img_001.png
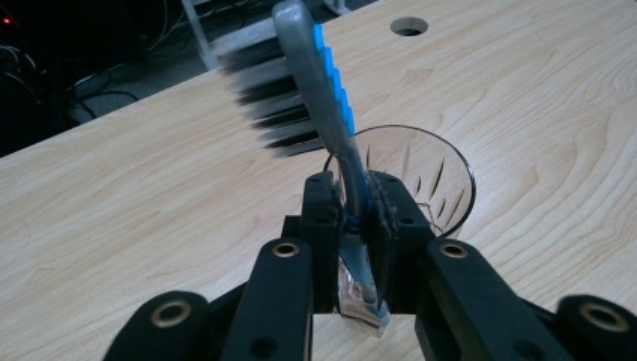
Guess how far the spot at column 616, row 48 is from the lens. 36.8 cm
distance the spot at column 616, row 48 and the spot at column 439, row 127 24.4 cm
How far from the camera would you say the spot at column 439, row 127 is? 32.2 cm
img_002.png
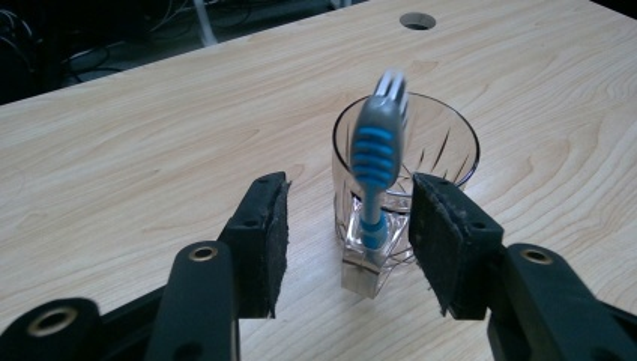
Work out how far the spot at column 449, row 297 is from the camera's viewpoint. 7.8 cm
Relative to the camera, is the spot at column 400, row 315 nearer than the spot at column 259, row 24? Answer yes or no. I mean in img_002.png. yes
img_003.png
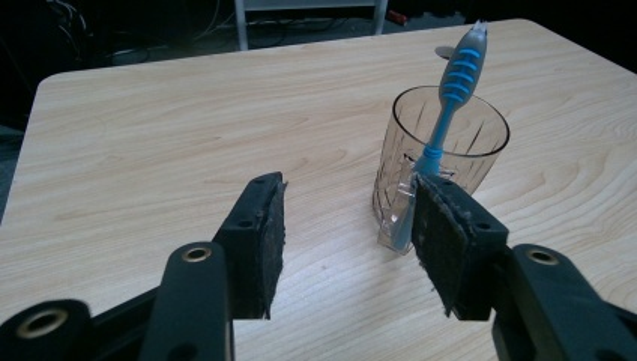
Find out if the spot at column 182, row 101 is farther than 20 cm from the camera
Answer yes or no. yes
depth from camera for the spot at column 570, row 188 32.4 cm
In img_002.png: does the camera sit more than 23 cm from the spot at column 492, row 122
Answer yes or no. yes
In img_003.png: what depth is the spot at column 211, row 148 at 32.5 cm
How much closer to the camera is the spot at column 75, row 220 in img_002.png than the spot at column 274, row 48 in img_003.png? 20.9 cm
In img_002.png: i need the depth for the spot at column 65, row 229 25.8 cm
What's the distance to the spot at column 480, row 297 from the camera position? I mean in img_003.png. 7.6 cm
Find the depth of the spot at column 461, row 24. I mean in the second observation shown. 43.7 cm
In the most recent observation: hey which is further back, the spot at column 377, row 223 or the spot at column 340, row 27 the spot at column 340, row 27
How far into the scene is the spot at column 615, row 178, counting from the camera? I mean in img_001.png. 27.0 cm
